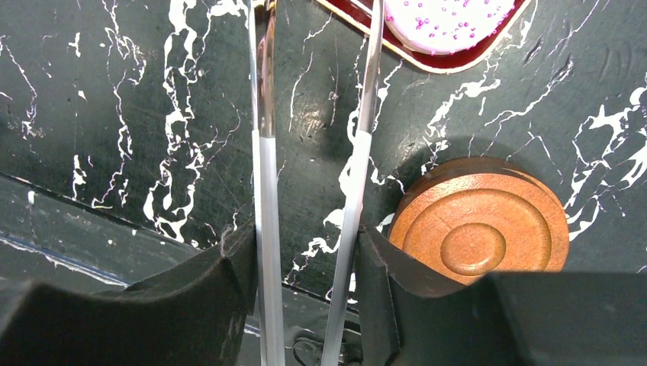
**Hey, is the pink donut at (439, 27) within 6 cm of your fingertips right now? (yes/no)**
No

